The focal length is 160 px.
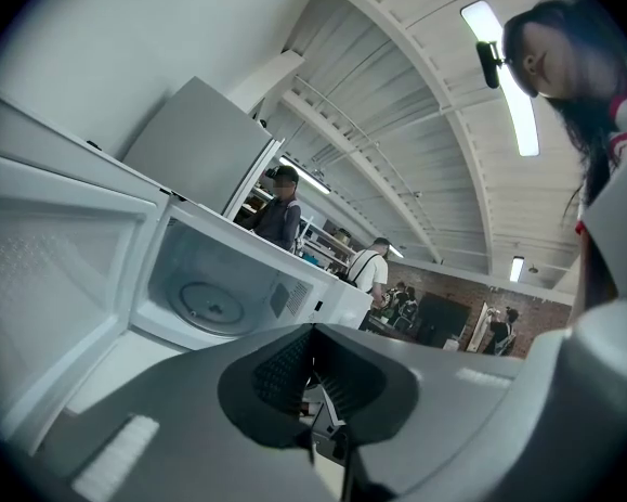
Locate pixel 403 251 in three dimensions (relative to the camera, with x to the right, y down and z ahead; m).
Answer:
(2.175, 0.006, 3.643)

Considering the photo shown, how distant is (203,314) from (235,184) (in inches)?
21.36

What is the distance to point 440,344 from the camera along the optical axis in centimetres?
237.7

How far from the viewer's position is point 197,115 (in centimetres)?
46.3

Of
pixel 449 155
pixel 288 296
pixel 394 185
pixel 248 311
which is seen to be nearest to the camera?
pixel 288 296

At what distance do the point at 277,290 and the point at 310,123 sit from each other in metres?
2.28

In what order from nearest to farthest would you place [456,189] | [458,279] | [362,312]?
[362,312]
[456,189]
[458,279]

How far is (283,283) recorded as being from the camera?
1.435 feet

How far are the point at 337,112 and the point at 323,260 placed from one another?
2.69m

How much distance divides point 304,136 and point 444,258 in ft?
13.21

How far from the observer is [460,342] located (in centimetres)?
217.0

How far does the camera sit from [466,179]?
1465 millimetres

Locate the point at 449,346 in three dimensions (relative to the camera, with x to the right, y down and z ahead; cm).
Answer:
(240.8, 172.2, 214.4)

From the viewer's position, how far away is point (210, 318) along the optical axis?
12.14 inches

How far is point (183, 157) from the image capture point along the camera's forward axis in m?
0.49

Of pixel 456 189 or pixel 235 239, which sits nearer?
pixel 235 239

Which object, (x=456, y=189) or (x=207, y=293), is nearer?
(x=207, y=293)

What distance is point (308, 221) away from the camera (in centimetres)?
337.4

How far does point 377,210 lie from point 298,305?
344.9cm

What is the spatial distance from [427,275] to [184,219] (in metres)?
4.30

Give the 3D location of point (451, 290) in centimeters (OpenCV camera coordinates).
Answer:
(294.6, 85.9, 283.1)

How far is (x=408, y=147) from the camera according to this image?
161.4 cm

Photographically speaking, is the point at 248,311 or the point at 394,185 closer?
the point at 248,311
